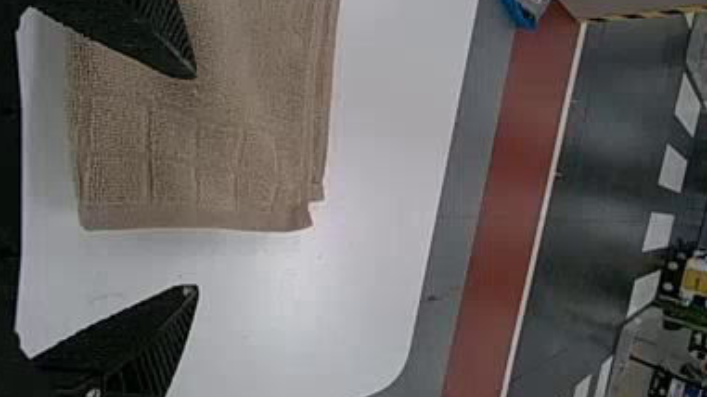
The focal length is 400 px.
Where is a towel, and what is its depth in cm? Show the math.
Position in the image: (197, 153)
Edge pixels: (69, 95), (329, 95)
Size in the image = 329 - 69 = 260 px
Real size ≈ 16.7 cm
Distance = focal length * real size / size in the image = 400 * 16.7 / 260 = 25.7 cm
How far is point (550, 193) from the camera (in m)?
2.891
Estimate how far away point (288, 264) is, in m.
0.339
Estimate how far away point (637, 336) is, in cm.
573.0
